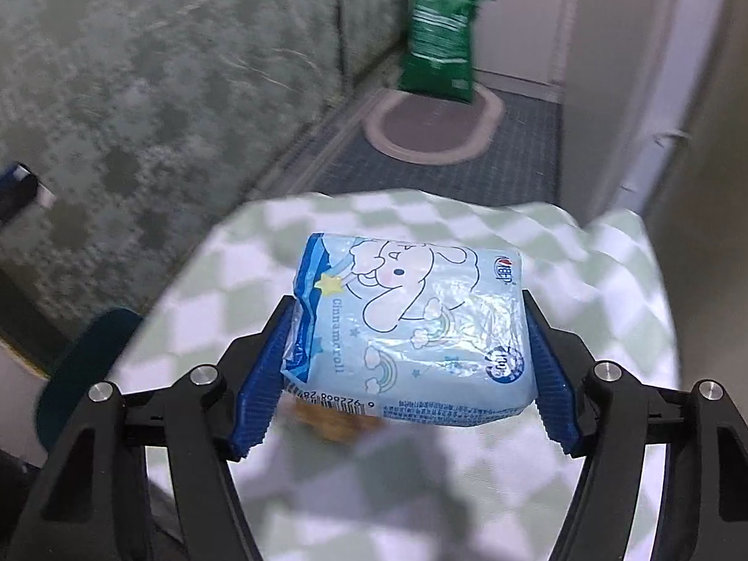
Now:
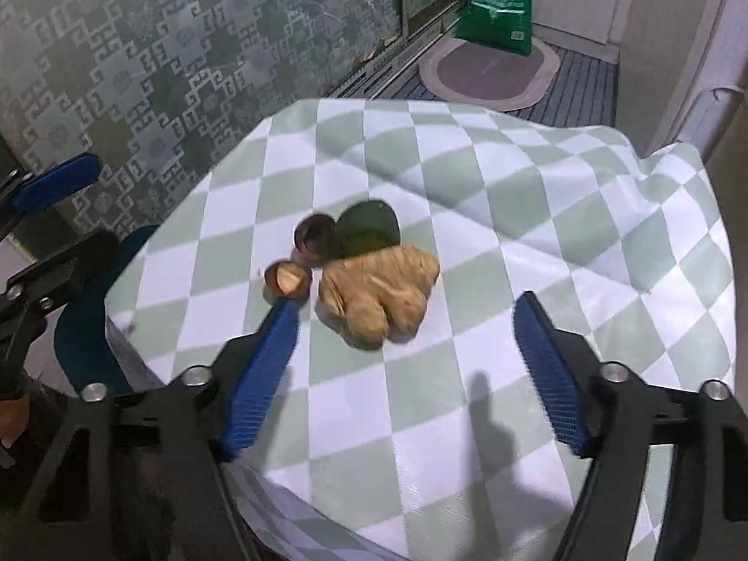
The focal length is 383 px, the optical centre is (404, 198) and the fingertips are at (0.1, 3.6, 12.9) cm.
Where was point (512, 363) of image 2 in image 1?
[470, 448]
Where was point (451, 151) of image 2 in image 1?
[396, 252]
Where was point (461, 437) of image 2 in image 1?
[430, 516]
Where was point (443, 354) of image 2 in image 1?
[407, 446]
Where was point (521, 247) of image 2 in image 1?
[468, 343]
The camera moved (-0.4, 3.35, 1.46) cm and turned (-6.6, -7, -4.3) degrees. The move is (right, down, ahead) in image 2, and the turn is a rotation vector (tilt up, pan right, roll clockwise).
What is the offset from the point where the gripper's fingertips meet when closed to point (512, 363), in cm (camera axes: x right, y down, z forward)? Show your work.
Same point in image 1: (470, 448)
Lens distortion: too large to triangulate
Depth by eye ≈ 13.6 cm
Right of the camera ≈ 4.2 cm
Down from the camera ≈ 6.5 cm
From the fingertips = (right, down, depth) - fingertips = (4.2, 6.5, 13.6) - (0.1, 3.6, 12.9) = (4.1, 2.9, 0.7) cm
Between the fingers? no
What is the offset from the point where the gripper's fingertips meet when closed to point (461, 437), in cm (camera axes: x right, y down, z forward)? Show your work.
Same point in image 1: (430, 516)
Lens distortion: too large to triangulate
Depth by eye ≈ 11.4 cm
Right of the camera ≈ 2.0 cm
Down from the camera ≈ 8.4 cm
From the fingertips = (right, down, depth) - fingertips = (2.0, 8.4, 11.4) - (0.1, 3.6, 12.9) = (1.9, 4.8, -1.5) cm
Between the fingers? no
